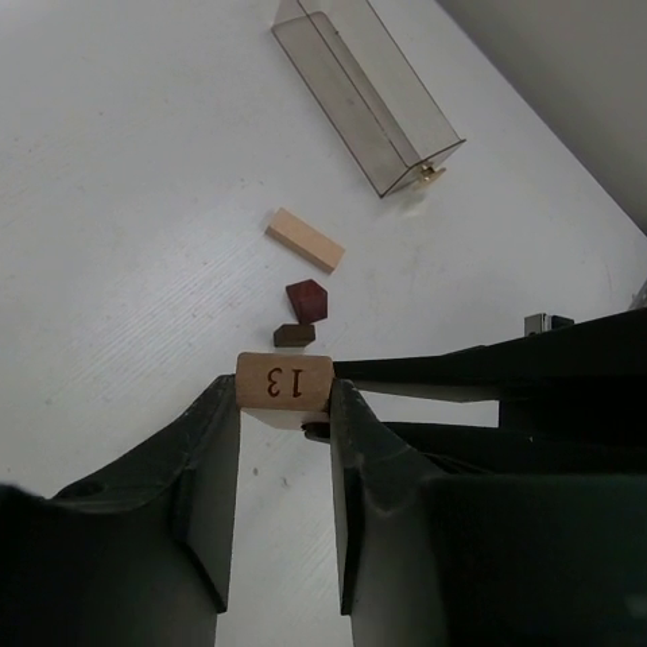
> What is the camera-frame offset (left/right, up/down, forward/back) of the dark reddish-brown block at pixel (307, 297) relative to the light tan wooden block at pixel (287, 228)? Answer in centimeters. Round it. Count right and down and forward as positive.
2, 7, -2
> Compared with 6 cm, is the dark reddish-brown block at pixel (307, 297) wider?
Nope.
